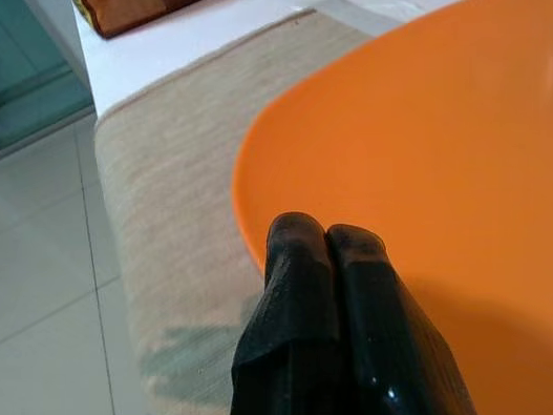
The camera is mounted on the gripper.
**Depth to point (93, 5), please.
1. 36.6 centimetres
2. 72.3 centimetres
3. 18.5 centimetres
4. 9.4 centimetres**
1

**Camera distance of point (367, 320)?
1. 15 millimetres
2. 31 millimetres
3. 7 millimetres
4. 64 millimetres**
4

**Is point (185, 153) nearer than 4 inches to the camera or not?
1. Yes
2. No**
2

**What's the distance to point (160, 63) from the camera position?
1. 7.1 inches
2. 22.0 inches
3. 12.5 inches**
3

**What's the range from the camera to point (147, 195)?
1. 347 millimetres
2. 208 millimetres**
2

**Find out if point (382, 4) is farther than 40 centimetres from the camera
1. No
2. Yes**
1

